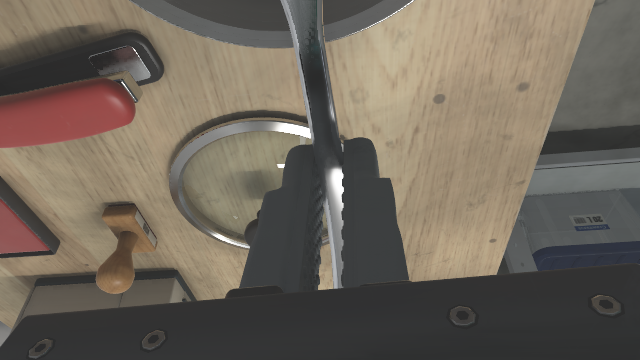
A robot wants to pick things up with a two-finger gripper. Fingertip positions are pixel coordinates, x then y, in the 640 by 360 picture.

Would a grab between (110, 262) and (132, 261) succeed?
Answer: No

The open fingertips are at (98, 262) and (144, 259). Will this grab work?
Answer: Yes

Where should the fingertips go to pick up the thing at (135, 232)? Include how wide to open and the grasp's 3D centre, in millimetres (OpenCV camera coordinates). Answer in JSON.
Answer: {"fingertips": [[96, 263], [147, 259]], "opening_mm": 49, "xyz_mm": [-182, 75, 414]}

